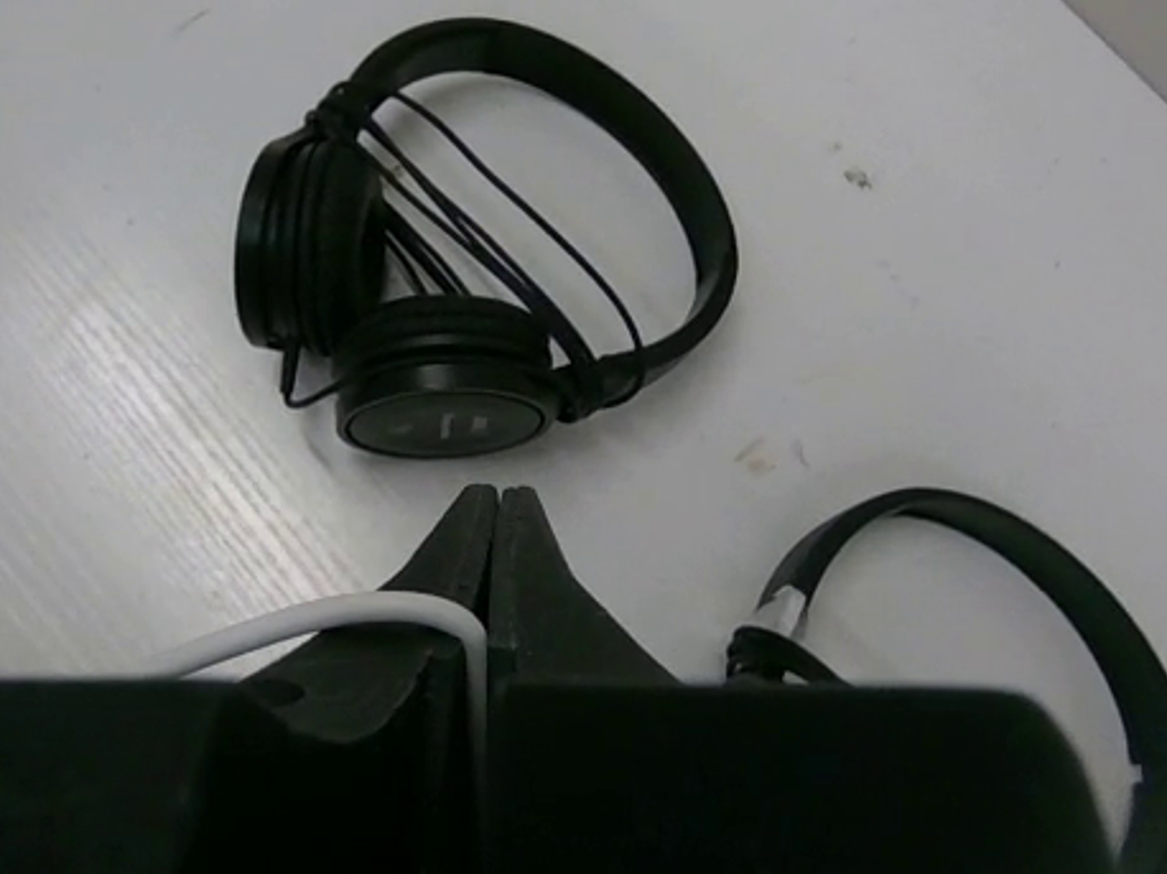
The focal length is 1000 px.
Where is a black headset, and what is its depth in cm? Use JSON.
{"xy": [444, 373], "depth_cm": 28.2}
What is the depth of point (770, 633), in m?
0.30
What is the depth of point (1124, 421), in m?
0.38
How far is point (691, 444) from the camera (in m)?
0.35
